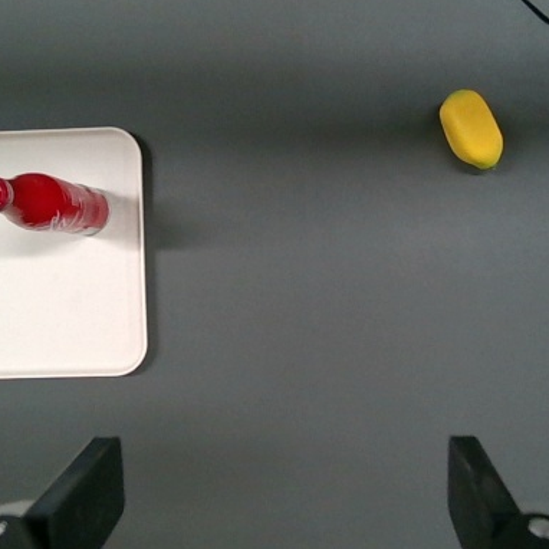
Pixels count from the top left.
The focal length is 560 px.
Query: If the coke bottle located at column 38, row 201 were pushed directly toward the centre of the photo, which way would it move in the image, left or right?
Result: right
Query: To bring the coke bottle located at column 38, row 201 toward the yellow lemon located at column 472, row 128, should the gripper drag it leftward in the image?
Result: no
